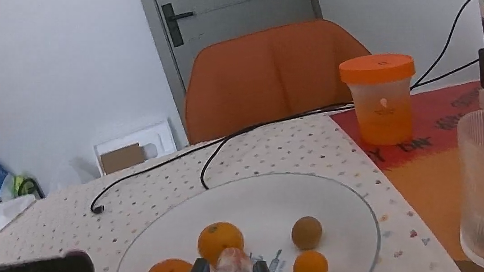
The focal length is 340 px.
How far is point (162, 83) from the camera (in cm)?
167.1
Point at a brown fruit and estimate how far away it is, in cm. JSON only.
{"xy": [308, 229], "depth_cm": 25.7}
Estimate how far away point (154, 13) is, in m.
1.495
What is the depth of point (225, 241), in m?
0.264
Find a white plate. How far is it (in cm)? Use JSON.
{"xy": [265, 205], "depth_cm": 31.6}
